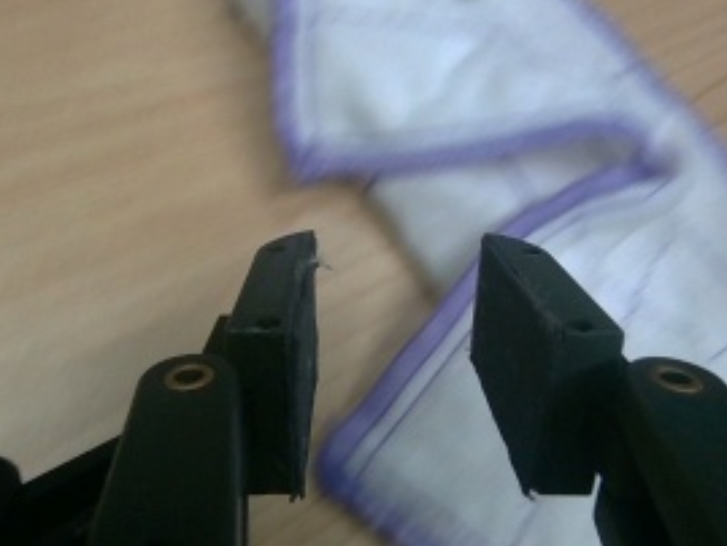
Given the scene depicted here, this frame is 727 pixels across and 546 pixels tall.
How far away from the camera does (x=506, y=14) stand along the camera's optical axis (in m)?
0.236

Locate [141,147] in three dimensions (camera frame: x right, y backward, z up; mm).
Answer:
(-68, -176, 38)

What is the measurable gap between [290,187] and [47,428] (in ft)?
0.304

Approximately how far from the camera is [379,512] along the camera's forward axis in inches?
5.55

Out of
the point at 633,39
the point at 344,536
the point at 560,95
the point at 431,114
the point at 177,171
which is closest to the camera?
the point at 344,536

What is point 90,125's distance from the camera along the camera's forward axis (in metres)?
0.177

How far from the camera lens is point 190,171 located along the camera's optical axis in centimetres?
17.6

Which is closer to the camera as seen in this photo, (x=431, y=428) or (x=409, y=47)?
(x=431, y=428)

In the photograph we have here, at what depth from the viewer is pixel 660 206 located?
0.670 feet

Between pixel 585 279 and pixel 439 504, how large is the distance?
0.083 meters

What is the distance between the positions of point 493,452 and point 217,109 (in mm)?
133

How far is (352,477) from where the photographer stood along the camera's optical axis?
14.3 cm

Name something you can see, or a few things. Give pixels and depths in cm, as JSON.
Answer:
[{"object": "hem", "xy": [360, 433], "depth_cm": 14.9}]

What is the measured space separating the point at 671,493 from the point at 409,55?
0.589 ft

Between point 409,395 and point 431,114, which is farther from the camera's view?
point 431,114

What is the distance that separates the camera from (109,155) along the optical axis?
0.567 ft

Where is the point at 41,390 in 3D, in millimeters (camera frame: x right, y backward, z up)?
(-78, -139, -28)

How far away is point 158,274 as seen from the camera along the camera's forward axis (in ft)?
0.519
